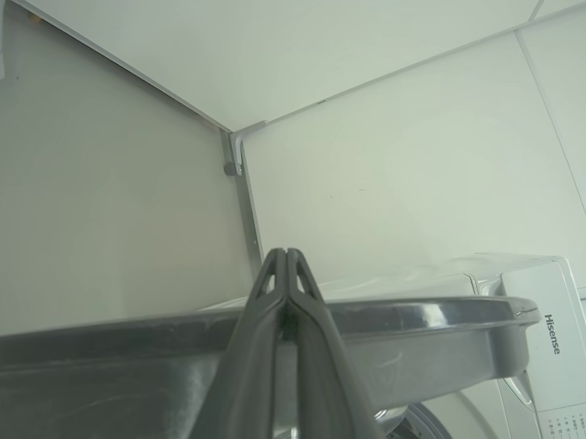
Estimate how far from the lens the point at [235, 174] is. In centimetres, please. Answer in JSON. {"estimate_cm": 131.3}
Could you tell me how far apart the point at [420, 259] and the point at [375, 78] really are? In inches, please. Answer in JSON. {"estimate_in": 25.1}
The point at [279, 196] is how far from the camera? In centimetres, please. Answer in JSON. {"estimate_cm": 117.0}
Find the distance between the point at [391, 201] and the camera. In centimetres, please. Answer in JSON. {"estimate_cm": 100.9}
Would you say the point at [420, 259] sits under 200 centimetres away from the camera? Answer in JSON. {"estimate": true}
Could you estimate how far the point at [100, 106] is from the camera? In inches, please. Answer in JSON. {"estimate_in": 29.3}
